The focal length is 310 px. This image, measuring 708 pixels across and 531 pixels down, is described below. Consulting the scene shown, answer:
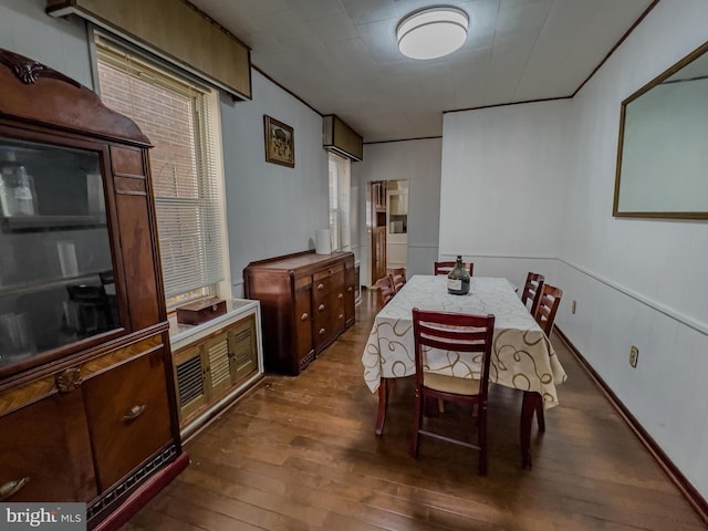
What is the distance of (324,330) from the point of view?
3.27 m

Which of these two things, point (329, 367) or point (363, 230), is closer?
point (329, 367)

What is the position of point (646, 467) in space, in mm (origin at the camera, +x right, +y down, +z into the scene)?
(1588, 1096, 1696)

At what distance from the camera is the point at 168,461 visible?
167 centimetres

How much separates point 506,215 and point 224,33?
352cm

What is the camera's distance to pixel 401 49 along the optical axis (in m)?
2.27

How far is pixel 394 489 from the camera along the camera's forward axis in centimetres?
159

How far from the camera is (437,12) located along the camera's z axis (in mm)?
2008

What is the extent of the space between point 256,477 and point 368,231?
4.58 metres

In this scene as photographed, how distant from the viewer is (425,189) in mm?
5438

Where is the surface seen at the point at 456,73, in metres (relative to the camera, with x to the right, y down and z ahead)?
(0.97, -1.83, 2.98)

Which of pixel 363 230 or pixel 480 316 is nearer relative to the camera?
pixel 480 316

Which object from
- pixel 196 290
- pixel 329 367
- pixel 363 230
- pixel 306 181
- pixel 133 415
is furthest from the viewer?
pixel 363 230

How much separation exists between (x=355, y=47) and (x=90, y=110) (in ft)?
6.51

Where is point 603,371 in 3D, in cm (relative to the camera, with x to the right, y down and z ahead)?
(198, 84, 248)

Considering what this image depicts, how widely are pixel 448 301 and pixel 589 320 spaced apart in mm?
1655

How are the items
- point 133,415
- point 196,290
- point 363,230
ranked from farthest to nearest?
point 363,230, point 196,290, point 133,415

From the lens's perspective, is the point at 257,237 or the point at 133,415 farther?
the point at 257,237

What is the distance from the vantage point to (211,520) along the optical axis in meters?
1.45

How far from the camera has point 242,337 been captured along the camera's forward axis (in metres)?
2.47

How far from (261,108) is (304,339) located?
218cm

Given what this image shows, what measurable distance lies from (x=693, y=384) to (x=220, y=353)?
272 centimetres

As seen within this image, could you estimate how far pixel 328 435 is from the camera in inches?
79.0
